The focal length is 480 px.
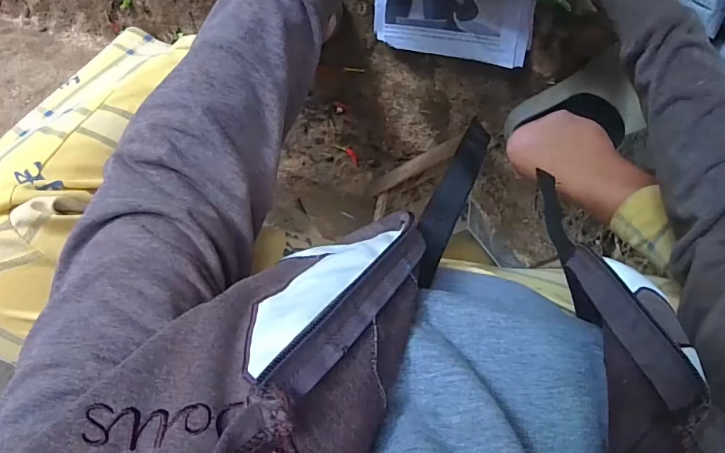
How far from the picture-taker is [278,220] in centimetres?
78.0

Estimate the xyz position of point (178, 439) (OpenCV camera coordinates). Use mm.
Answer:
(-64, 79, 150)

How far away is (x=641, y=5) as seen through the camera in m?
0.258

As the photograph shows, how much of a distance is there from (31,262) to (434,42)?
0.447 metres

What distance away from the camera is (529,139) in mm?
475

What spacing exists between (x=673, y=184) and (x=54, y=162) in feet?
1.408

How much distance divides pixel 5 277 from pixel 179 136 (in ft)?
0.502

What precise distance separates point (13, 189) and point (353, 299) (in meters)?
0.231

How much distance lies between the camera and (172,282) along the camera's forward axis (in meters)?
0.218

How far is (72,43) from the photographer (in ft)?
1.940

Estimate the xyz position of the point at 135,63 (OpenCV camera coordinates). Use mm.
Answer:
(-200, -140, 367)

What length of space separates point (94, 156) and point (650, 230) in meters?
0.458

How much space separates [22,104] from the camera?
0.472 m

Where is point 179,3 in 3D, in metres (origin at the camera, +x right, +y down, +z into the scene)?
(-0.240, -0.289, 0.539)

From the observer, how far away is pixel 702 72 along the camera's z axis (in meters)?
0.238

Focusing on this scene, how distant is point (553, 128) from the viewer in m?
0.462

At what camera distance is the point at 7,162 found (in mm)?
260
